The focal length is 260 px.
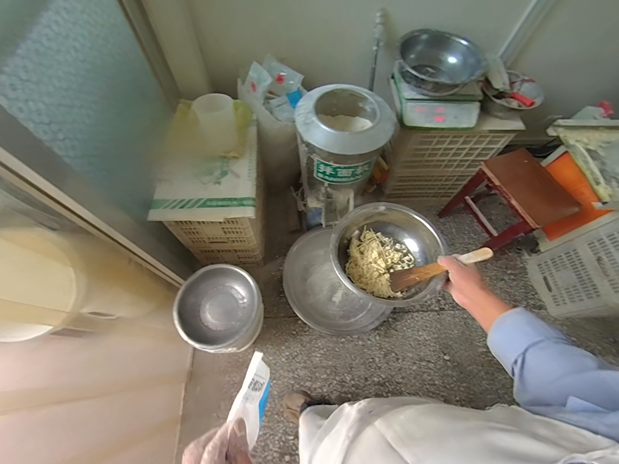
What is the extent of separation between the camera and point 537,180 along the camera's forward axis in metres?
1.190

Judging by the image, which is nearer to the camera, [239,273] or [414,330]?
[239,273]

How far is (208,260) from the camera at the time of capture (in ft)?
4.370

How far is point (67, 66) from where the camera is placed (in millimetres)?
649

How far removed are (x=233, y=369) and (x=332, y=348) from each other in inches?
18.67

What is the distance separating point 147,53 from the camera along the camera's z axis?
928mm

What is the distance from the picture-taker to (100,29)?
75.3 cm

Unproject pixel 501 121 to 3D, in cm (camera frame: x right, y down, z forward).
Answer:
(83.9, -48.2, 114.8)

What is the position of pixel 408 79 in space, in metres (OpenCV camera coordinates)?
(0.377, -0.580, 0.997)

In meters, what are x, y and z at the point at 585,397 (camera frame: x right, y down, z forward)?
(0.333, 0.200, 0.317)

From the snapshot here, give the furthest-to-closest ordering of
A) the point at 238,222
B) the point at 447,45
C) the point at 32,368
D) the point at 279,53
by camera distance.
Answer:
the point at 32,368 → the point at 279,53 → the point at 447,45 → the point at 238,222

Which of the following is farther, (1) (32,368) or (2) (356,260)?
(1) (32,368)

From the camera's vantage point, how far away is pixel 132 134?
0.900 m

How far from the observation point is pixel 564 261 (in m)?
1.373

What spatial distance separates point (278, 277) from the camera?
4.678ft

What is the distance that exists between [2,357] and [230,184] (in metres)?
1.627

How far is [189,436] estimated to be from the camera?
3.649 feet

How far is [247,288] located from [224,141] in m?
0.574

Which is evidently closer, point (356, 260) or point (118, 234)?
point (356, 260)

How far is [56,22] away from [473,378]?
6.310 ft

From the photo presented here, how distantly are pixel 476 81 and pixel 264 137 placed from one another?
93.8cm

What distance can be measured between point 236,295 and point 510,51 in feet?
5.160

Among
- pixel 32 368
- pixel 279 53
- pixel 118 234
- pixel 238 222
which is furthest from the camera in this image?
pixel 32 368
